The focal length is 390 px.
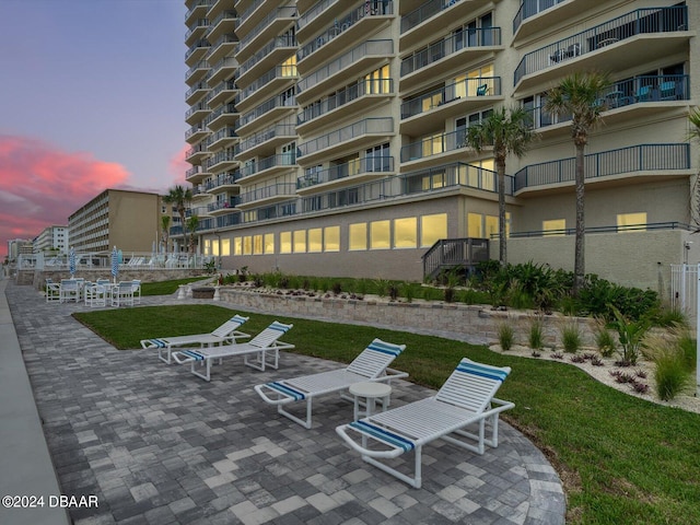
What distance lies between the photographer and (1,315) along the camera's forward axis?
12.2m

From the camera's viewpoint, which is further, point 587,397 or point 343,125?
point 343,125

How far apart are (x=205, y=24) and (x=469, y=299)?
6319 cm

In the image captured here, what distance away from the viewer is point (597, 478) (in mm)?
3744

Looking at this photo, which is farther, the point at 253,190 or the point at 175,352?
the point at 253,190

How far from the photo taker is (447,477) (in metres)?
3.82

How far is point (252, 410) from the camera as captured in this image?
5.53m

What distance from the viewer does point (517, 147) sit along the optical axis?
17.4 meters

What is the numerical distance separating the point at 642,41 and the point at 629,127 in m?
3.61

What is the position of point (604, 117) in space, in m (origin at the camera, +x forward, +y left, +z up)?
(18.52, -11.94, 6.81)

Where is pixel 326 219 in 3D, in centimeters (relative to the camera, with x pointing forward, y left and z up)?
(2772, 165, 304)

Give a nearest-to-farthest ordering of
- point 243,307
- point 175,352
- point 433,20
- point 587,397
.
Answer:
point 587,397 < point 175,352 < point 243,307 < point 433,20

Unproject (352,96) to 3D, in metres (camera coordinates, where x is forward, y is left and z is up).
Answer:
(30.91, -0.21, 12.99)

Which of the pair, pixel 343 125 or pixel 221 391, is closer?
pixel 221 391

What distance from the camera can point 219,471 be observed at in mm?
3852

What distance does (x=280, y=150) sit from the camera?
40.6 meters

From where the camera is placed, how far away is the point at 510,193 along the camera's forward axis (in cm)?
2214

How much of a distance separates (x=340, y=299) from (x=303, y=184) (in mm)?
20928

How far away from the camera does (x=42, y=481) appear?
9.96 feet

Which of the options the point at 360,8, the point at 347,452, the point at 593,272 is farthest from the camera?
the point at 360,8

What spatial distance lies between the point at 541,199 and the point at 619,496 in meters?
21.1

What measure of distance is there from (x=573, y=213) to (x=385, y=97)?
1540 cm

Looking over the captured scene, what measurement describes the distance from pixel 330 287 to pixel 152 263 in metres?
25.7
